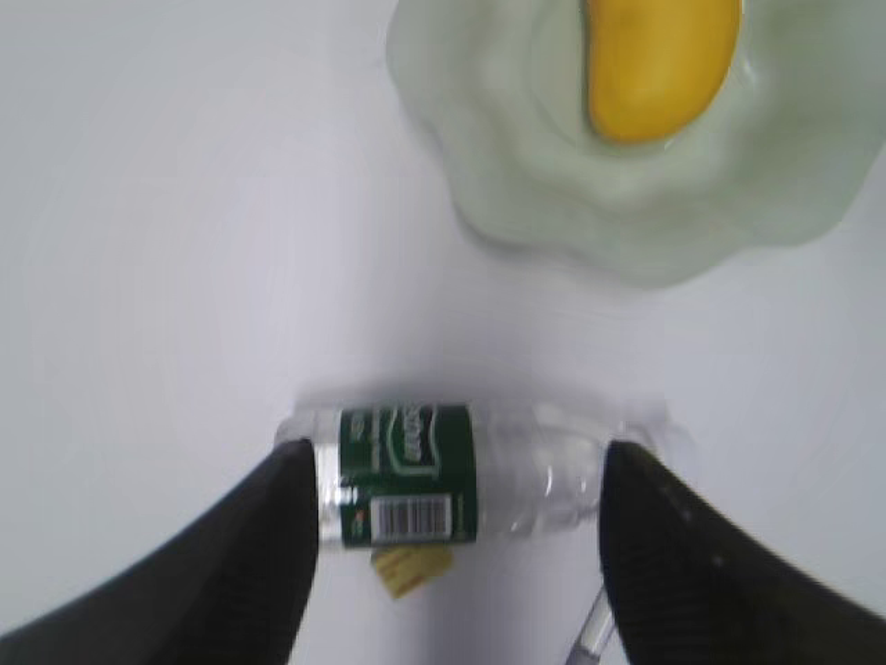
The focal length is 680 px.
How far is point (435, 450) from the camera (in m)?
0.273
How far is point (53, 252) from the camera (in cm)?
31.1
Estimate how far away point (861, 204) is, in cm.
33.0
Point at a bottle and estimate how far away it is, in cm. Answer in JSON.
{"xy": [478, 470], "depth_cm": 27.2}
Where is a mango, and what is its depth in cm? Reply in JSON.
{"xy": [659, 54], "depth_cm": 27.4}
